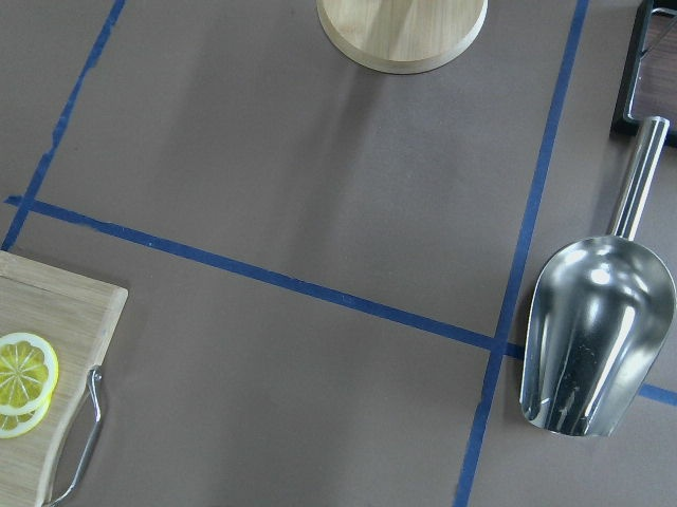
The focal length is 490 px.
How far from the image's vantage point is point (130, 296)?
1.265 feet

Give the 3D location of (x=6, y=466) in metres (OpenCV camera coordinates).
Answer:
(-0.236, 0.152, 0.344)

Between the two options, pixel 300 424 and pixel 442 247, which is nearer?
pixel 300 424

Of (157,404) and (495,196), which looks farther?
(495,196)

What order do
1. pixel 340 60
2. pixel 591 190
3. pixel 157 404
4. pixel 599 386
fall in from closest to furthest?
pixel 599 386, pixel 157 404, pixel 591 190, pixel 340 60

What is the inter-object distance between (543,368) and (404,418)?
0.11 m

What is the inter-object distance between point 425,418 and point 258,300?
0.15m

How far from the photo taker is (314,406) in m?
0.37

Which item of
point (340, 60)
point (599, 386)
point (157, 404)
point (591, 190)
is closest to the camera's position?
point (599, 386)

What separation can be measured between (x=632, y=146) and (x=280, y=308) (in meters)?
0.32

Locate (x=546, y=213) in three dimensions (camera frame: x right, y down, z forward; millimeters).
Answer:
(167, -31, 395)

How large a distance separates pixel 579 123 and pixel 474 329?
19.7 cm

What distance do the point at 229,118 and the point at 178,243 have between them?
11.4 centimetres

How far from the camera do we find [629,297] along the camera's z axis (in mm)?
339

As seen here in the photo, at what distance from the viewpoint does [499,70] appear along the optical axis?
421 mm

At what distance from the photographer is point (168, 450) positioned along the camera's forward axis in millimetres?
362

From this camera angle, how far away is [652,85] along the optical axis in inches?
16.05

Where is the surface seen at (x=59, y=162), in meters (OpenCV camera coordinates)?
(-0.235, -0.075, 0.410)

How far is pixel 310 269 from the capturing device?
0.39 metres

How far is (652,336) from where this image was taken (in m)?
0.34

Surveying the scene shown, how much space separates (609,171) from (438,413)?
24.1 centimetres

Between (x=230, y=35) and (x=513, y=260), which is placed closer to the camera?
(x=513, y=260)

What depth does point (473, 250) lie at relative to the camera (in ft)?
1.28
